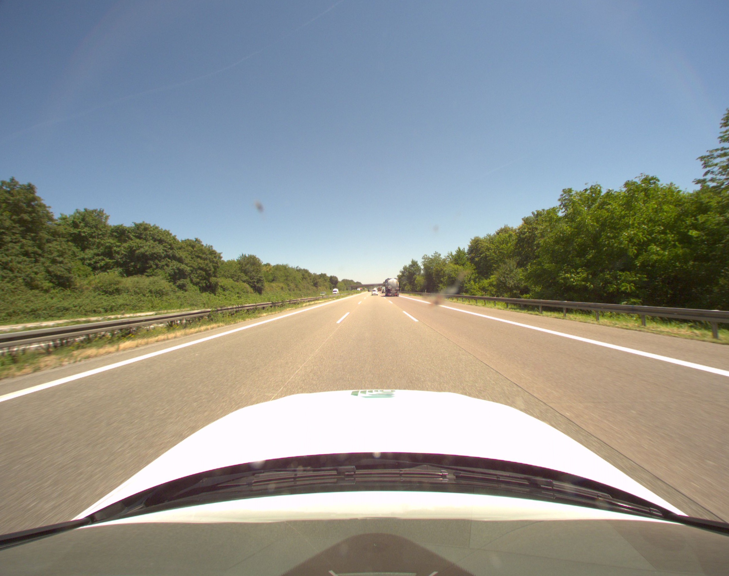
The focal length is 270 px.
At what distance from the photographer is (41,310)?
962 inches

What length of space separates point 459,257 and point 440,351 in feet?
192

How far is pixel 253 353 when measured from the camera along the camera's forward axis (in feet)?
22.3

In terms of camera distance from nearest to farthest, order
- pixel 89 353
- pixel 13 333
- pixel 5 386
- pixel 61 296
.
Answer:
pixel 5 386 → pixel 13 333 → pixel 89 353 → pixel 61 296

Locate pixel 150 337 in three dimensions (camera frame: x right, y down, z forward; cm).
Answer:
(-746, 173, 928)

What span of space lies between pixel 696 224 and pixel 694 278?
3.30 m

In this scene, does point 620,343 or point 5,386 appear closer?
point 5,386

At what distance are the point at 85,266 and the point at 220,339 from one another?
124 ft

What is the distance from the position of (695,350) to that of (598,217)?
12164mm

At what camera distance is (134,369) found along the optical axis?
5488mm

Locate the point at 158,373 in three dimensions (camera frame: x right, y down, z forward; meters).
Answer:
(-4.01, 1.64, 5.18)

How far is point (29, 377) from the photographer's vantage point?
5.13 m

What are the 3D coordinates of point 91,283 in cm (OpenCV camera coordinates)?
(-3237, -29, 3175)

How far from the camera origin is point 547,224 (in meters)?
20.7

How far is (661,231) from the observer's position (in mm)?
15338

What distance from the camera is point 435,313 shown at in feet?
53.6

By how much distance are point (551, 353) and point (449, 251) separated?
51.3 metres

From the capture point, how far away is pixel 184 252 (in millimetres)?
49553

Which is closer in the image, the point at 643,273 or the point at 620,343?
the point at 620,343

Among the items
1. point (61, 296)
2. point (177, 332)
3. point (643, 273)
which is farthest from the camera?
point (61, 296)

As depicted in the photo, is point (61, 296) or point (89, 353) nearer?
point (89, 353)

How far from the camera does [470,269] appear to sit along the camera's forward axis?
57.8 m

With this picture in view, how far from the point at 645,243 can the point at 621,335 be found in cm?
1149
